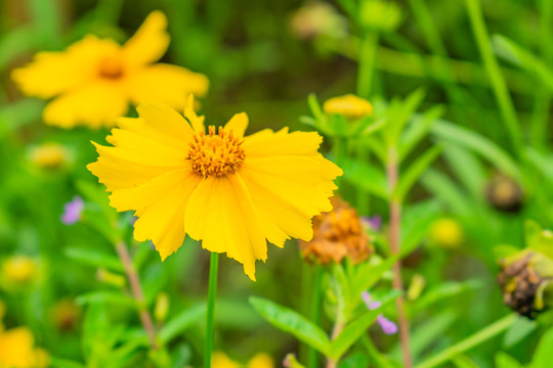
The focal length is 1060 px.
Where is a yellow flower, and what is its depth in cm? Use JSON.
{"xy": [215, 182], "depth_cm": 21.7}
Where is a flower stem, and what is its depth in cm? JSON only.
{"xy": [137, 292], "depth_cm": 26.2}
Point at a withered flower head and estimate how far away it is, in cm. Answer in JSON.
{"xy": [337, 236], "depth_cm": 22.8}
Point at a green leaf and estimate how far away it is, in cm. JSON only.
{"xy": [477, 146], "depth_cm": 32.5}
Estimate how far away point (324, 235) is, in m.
0.23
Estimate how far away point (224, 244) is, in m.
0.20
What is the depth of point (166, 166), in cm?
21.3
